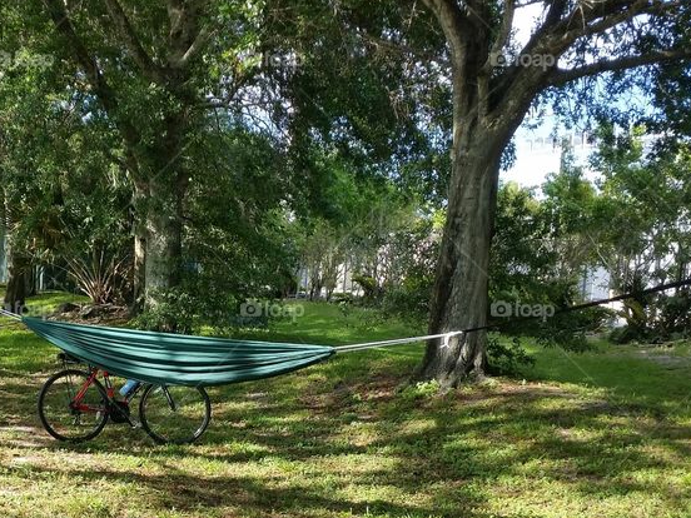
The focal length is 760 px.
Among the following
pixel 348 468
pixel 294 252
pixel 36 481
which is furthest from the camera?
pixel 294 252

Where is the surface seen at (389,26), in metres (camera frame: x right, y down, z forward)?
(0.41, -2.19, 7.31)

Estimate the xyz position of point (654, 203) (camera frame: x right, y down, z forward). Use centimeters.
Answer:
(455, -84, 1209)

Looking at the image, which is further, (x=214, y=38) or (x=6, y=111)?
(x=6, y=111)

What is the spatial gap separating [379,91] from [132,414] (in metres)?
3.85

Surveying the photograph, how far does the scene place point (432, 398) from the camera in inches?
250

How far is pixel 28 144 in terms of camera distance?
833 centimetres

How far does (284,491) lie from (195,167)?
4.97 m

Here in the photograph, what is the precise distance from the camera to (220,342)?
13.5ft

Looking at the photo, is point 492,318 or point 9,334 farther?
point 9,334

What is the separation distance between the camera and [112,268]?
14294mm

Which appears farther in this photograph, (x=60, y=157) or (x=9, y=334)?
(x=9, y=334)

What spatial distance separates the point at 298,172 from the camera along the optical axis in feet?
30.7

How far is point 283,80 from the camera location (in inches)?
323

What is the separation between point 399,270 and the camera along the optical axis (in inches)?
379

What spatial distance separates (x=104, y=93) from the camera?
27.0 feet

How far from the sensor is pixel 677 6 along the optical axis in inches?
256

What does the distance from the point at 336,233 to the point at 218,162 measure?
9.81 meters

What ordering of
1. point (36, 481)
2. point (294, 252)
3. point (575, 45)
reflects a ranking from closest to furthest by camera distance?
1. point (36, 481)
2. point (575, 45)
3. point (294, 252)

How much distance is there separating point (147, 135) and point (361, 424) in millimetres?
3613

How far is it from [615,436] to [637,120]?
3.97 metres

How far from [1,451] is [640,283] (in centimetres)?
988

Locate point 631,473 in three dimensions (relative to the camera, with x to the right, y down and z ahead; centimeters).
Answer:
(163, 124, 467)
